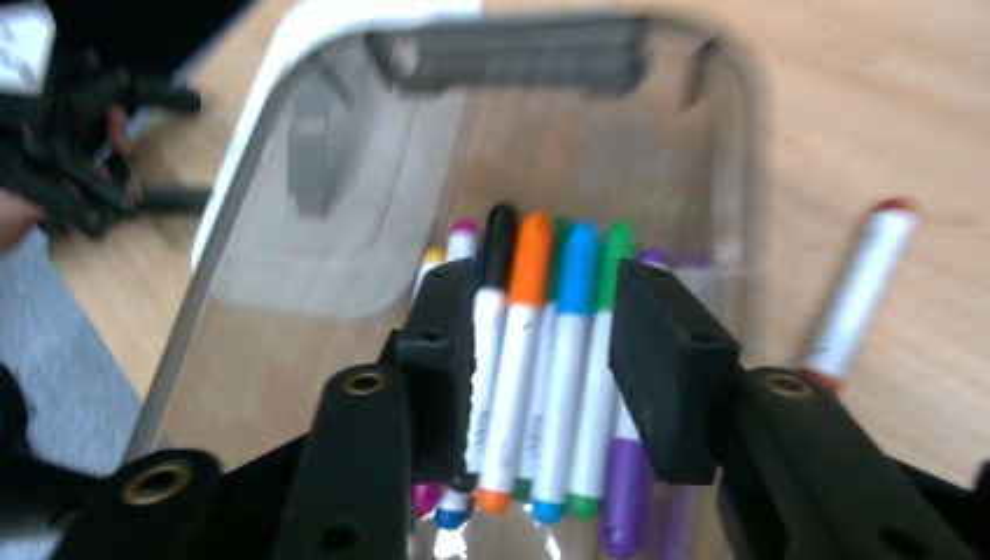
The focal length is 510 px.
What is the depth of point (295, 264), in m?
0.31
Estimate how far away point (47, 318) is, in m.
1.33
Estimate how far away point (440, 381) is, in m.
0.08
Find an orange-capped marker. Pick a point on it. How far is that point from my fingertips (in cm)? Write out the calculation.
Where the fingertips would meet: at (534, 309), depth: about 11.2 cm
Orange-capped marker: at (533, 241), depth: about 24.0 cm
Forward = object depth - fingertip depth = 24.0 - 11.2 = 12.8 cm
Right of the fingertips: about 1.0 cm
Down from the fingertips: about -2.4 cm
Total distance = sqrt(forward^2 + right^2 + down^2) = sqrt(12.8^2 + 1.0^2 + (-2.4)^2) = 13.1 cm
